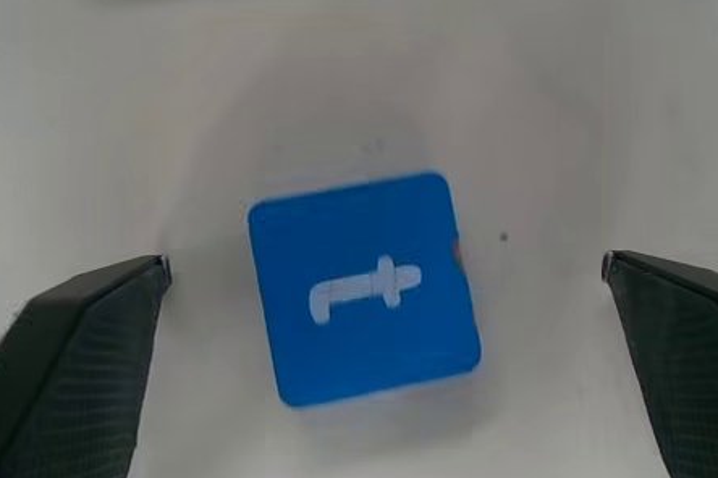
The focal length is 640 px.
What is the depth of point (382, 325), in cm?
9.0
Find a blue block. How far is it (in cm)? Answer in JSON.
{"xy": [366, 302], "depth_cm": 9.0}
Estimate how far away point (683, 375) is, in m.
0.080
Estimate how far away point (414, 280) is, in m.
0.091
